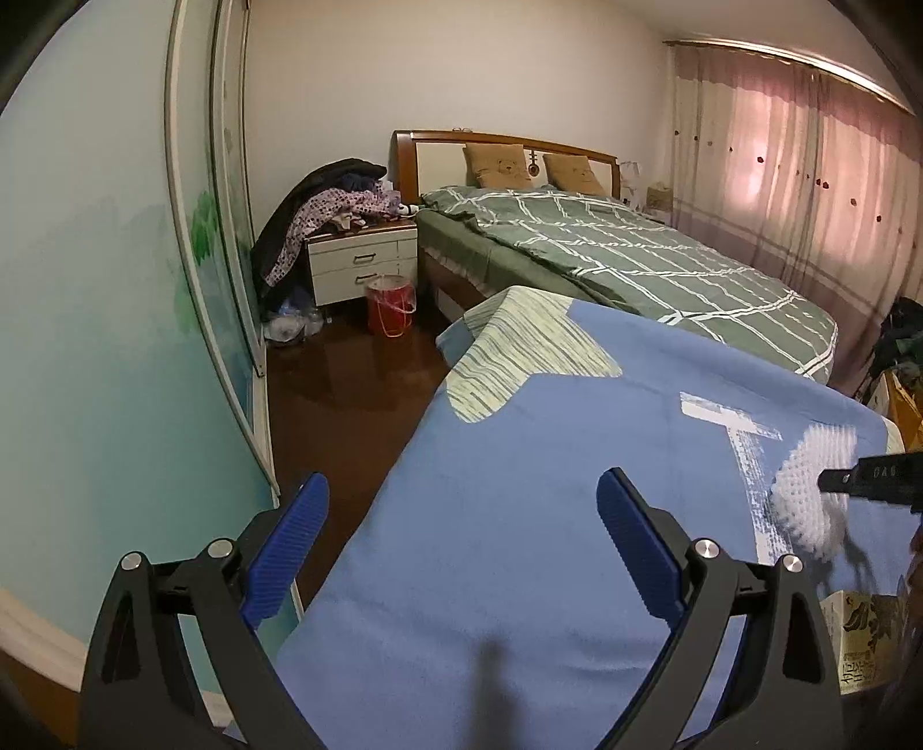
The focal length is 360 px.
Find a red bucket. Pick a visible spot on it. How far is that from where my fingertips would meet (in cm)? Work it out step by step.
Where the fingertips would meet: pixel (457, 472), depth ~ 13.1 cm
Red bucket: pixel (392, 295), depth ~ 168.4 cm
Forward = object depth - fingertip depth = 168.4 - 13.1 = 155.3 cm
Right of the fingertips ~ -31.9 cm
Down from the fingertips ~ -44.8 cm
Total distance = sqrt(forward**2 + right**2 + down**2) = sqrt(155.3**2 + (-31.9)**2 + (-44.8)**2) = 164.8 cm
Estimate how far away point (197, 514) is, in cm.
40.6
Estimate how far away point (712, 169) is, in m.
2.102
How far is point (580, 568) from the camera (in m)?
0.152
